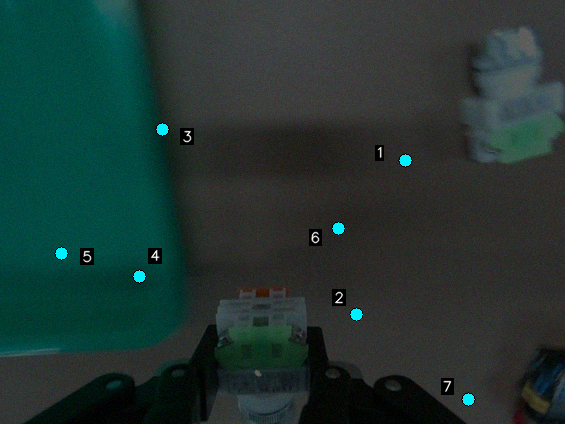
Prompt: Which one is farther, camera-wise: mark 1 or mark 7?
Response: mark 7

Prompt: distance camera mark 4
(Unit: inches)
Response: 9.3

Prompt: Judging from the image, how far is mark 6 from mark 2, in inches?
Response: 2.9

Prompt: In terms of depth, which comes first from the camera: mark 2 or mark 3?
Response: mark 3

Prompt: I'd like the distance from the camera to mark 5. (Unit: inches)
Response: 9.0

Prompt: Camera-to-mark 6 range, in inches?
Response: 9.0

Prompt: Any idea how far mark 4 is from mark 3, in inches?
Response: 4.0

